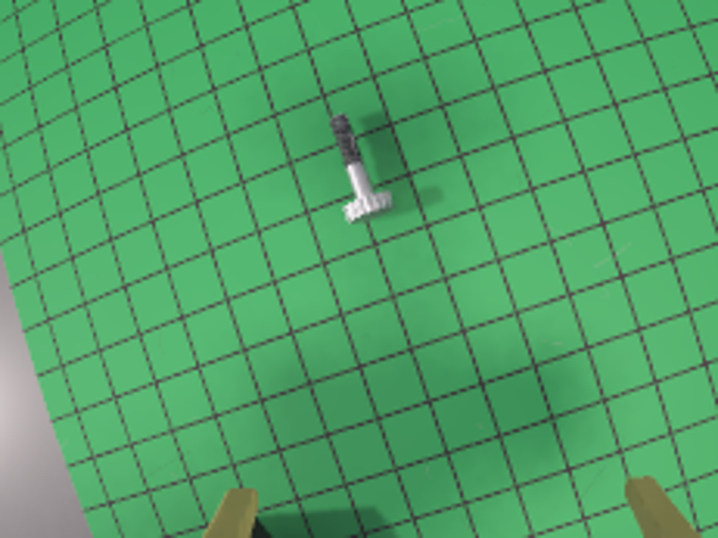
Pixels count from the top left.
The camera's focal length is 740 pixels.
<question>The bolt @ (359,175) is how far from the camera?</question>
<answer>0.284 meters</answer>
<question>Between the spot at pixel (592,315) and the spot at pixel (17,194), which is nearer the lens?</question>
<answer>the spot at pixel (592,315)</answer>
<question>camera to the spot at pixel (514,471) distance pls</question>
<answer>0.281 meters</answer>
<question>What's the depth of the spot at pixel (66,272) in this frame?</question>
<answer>0.321 meters</answer>
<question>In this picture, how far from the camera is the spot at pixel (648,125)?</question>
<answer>0.277 meters</answer>
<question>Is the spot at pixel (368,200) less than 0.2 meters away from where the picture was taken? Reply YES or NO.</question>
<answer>NO</answer>
